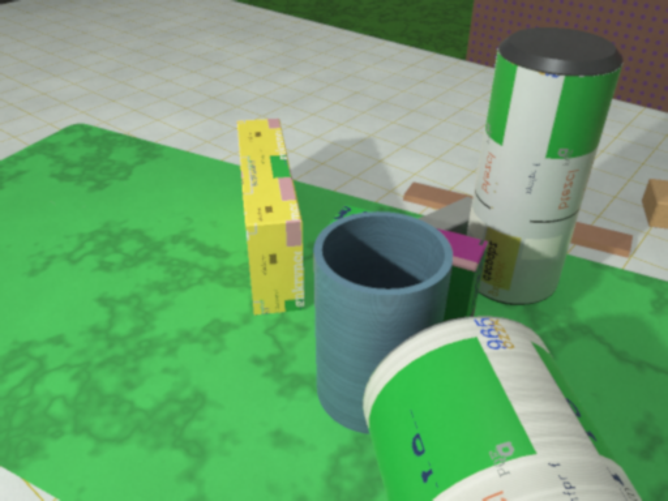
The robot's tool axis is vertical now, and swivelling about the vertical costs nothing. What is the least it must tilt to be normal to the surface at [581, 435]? 28°.
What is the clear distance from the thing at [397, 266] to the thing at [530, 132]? 60 mm.
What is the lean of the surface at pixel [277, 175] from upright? 90°.
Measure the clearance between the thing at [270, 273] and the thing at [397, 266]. 35 mm.
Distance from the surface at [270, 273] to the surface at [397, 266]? 71 mm.
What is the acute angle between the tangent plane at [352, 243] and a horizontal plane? 90°.
